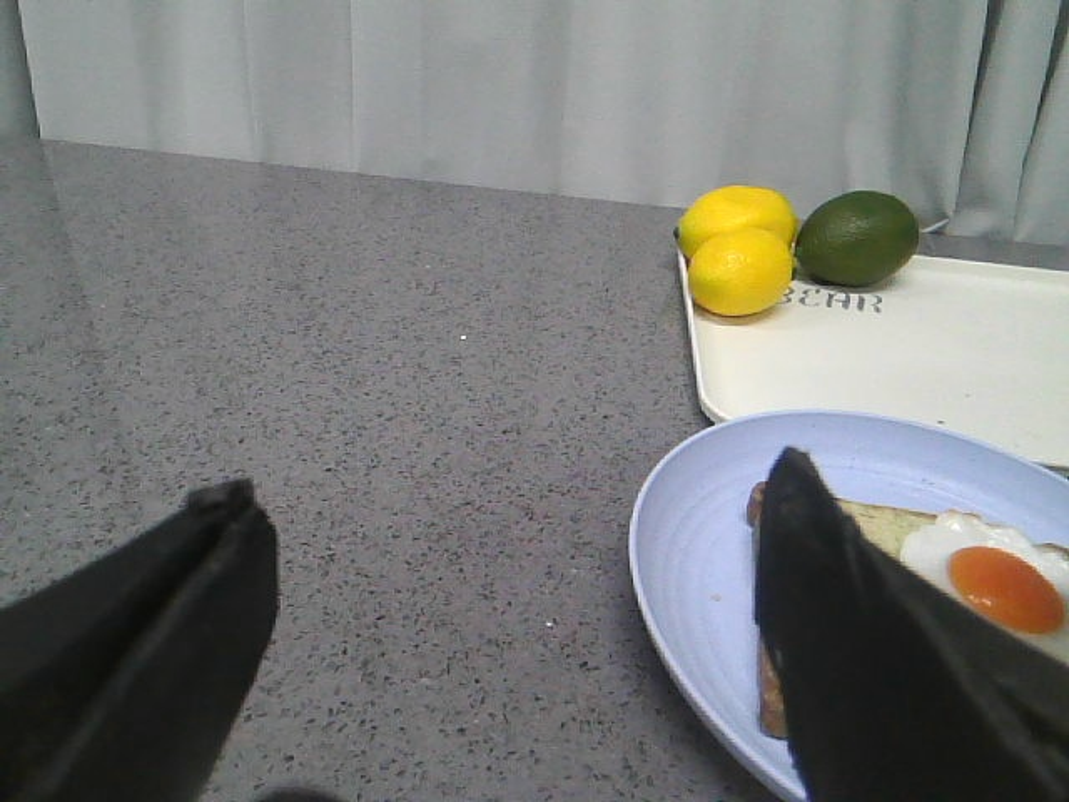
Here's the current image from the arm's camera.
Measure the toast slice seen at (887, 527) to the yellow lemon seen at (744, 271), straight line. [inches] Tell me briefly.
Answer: roughly 8.5 in
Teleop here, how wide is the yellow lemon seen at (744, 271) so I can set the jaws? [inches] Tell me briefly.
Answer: About 2.6 in across.
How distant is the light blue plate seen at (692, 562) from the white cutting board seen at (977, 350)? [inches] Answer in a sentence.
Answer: My estimate is 11.9 in.
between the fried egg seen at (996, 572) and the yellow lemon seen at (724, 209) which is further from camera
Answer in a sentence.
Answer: The yellow lemon is the farther one.
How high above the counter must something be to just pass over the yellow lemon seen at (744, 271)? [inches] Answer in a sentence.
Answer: It reaches 2.1 in.
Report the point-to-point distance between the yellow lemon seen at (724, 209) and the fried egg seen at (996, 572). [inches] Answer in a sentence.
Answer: I'd say 12.8 in.
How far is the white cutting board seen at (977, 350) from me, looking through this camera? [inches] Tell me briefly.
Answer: Roughly 20.8 in from the viewpoint.
